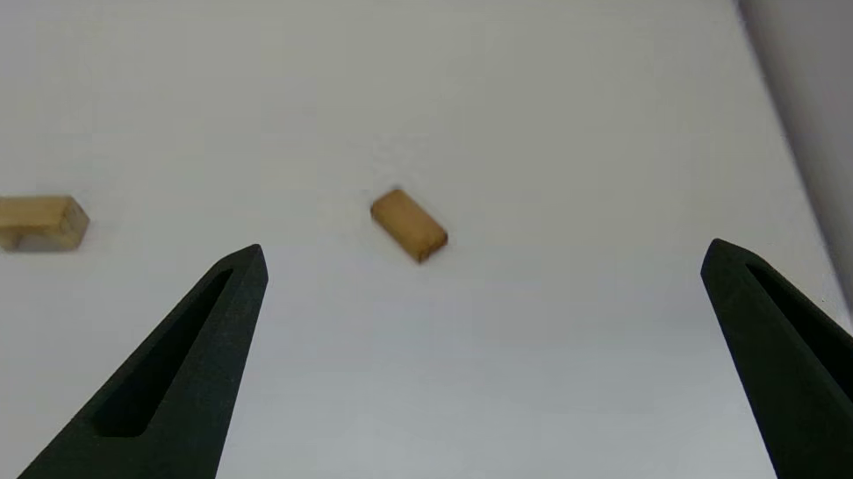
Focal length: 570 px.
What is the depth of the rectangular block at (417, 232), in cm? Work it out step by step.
True size ≈ 6.0 cm
Endpoints: (382, 197), (436, 251)
Size in the image = √((436 - 382)² + (251 - 197)²) = 76 px
Depth = focal length × true size / size in the image = 570 × 6.0 / 76 = 45.0 cm
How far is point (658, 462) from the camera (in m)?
0.350
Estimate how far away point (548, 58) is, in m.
0.552
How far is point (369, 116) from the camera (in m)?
0.509
